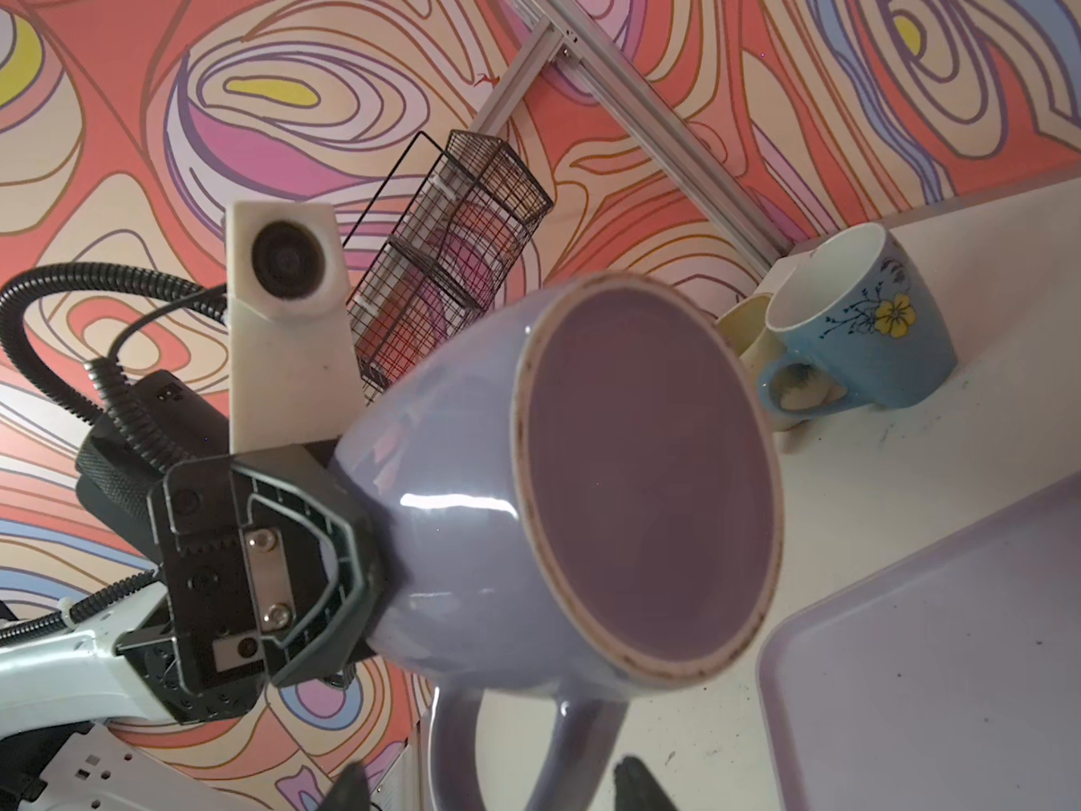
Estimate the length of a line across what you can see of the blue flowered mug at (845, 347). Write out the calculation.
Actual size ~ 11.2 cm
Edge pixels: (802, 260), (875, 406)
Apparent size = sqrt((875 - 802)**2 + (406 - 260)**2) = 163 px
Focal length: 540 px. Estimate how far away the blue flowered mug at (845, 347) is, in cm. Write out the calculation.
Depth = focal length * actual size / apparent size = 540 * 11.2 / 163 = 37.1 cm
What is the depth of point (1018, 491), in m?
0.287
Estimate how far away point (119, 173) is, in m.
0.602
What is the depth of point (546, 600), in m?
0.080
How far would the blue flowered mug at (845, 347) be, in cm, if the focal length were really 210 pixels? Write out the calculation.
Depth = focal length * actual size / apparent size = 210 * 11.2 / 163 = 14.4 cm
